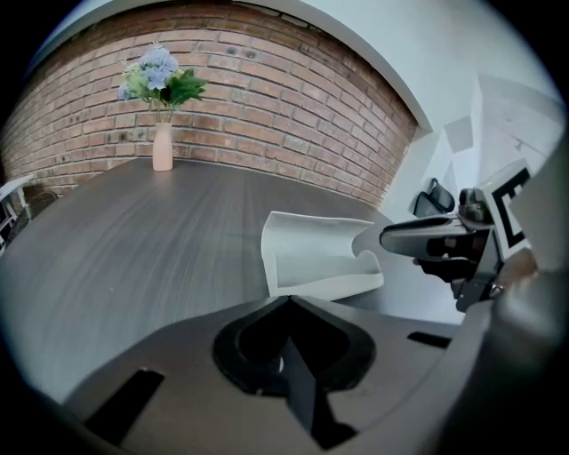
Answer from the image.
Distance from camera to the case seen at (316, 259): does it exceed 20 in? No
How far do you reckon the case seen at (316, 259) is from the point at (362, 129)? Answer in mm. Approximately 735 mm.
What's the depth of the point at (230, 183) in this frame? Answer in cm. 33.1 cm.
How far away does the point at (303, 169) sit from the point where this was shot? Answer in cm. About 59.2 cm.
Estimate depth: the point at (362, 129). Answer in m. That's 0.536 m.
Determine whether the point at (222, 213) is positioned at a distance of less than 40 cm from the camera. Yes
